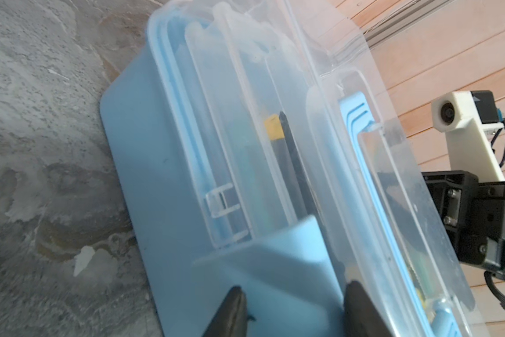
how much do i slide the jaws over and up or down so they're lined up on the light-blue tool kit box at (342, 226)
Use inches. Positive means left and down. -> (-0.8, -0.3)
If we only count the gripper's forward direction, how far is the light-blue tool kit box from the fingertips, in inches? -> 1.0
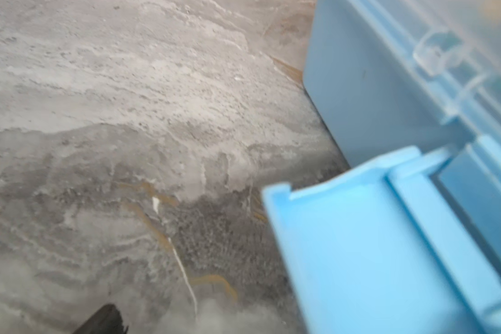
how much do i slide the jaws over and up or down so they're lined up on the light-blue tool kit box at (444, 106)
Use inches. Use signs: + is left and down. -> (-2.1, -2.2)
If we only count the gripper's forward direction, how far is the light-blue tool kit box from the fingertips, in inches? -> 0.9
